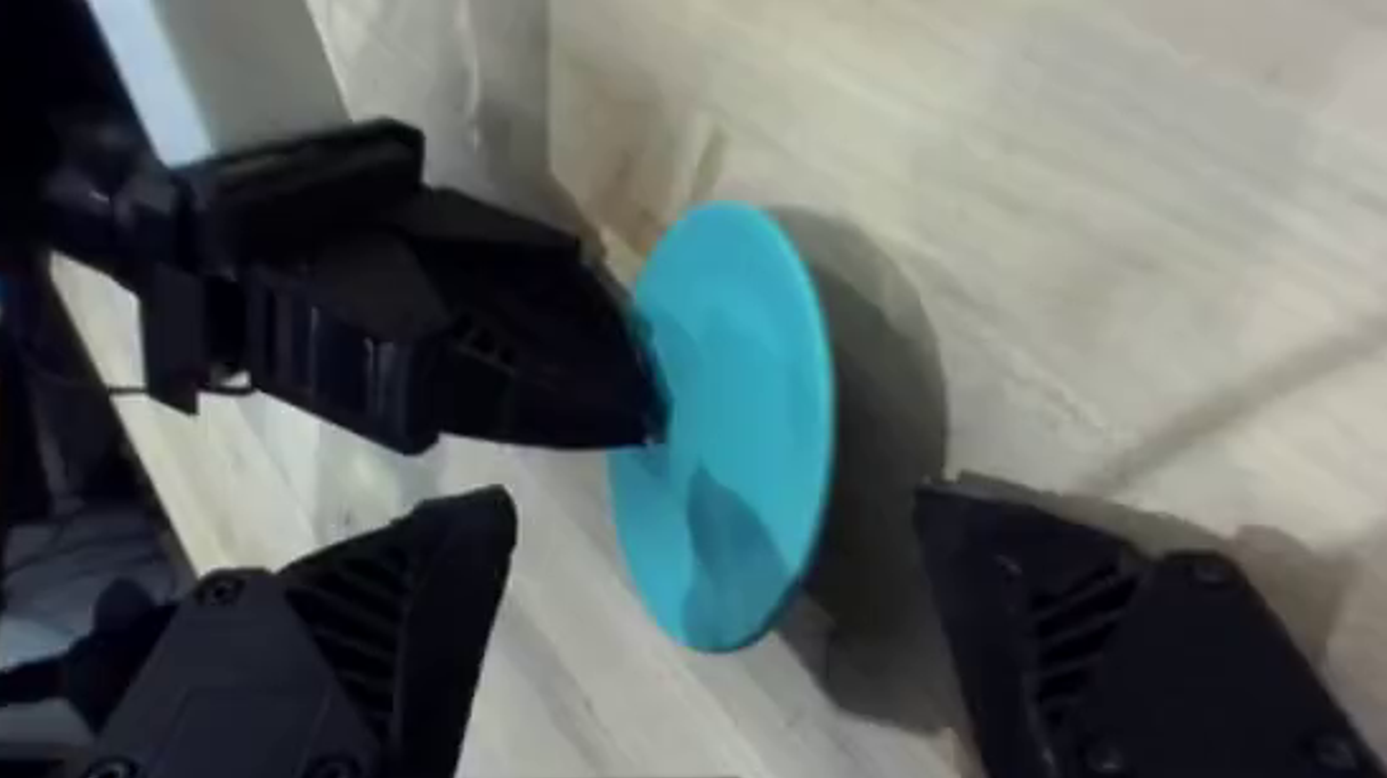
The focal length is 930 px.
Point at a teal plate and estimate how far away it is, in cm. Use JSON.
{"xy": [716, 490], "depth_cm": 24.0}
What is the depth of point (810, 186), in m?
0.239
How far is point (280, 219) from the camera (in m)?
0.235
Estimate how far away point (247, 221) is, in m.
0.225
